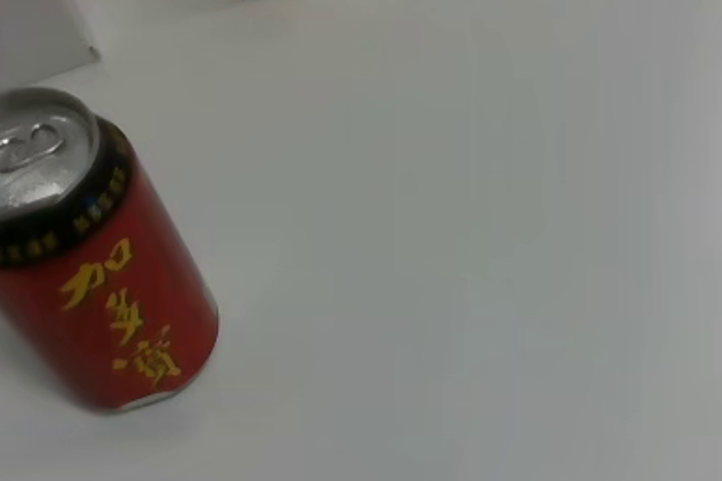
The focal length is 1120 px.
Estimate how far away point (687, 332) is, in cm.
41.4
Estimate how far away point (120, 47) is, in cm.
54.9
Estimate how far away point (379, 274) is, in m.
0.447
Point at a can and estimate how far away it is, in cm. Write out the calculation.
Position in the image: (49, 211)
Edges: (2, 311), (148, 183)
Apparent size = sqrt((148 - 2)^2 + (311 - 183)^2) = 194 px
Real size ≈ 6.2 cm
Distance = focal length * real size / apparent size = 1120 * 6.2 / 194 = 35.8 cm
